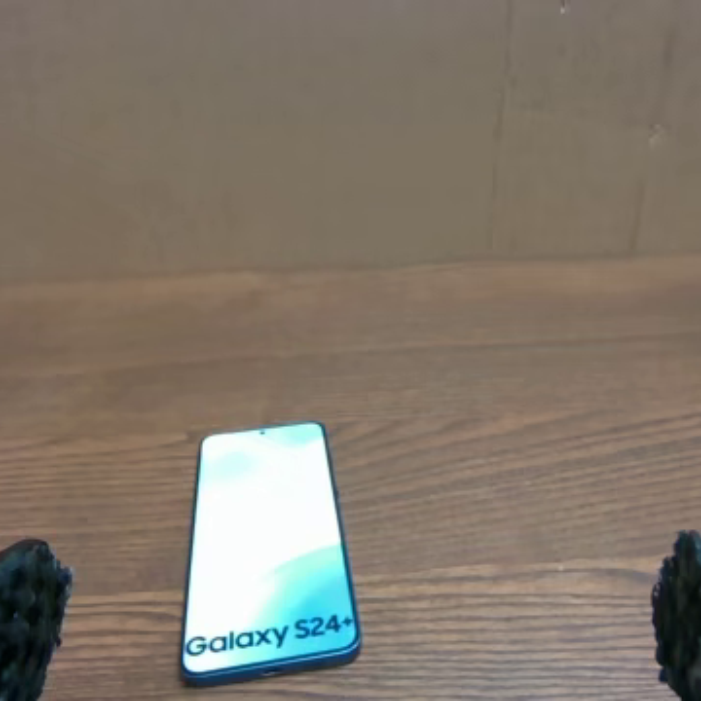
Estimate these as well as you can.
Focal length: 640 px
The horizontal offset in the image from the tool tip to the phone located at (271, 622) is 1.6 in to the left.
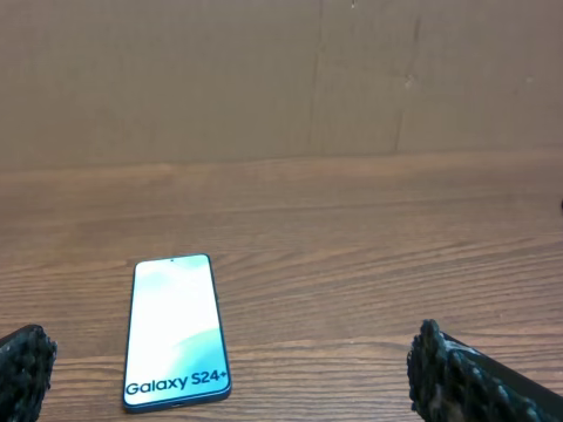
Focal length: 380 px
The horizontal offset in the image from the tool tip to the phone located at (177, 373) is 1.6 in to the left.
